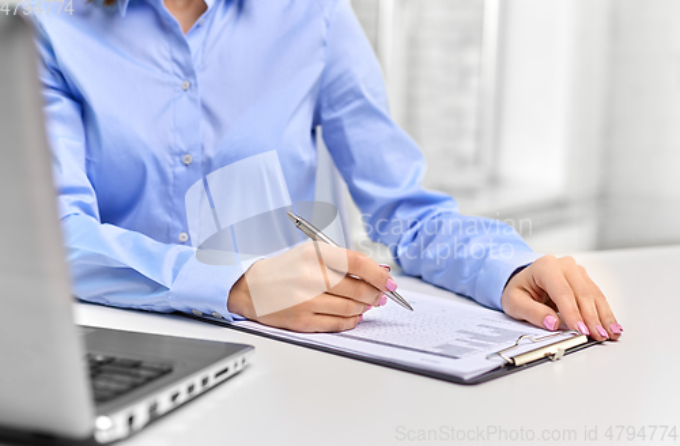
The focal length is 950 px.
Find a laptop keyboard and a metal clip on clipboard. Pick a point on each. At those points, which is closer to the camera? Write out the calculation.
Laptop keyboard: pixel (121, 374), depth ≈ 60.6 cm
Metal clip on clipboard: pixel (540, 351), depth ≈ 74.8 cm
Compare the depths: 60.6 < 74.8
Answer: laptop keyboard
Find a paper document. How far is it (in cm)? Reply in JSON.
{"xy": [429, 335], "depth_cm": 78.9}
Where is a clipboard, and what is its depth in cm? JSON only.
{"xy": [495, 373], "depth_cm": 70.9}
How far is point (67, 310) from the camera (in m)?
0.515
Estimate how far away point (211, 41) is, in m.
1.109
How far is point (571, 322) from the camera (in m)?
0.814
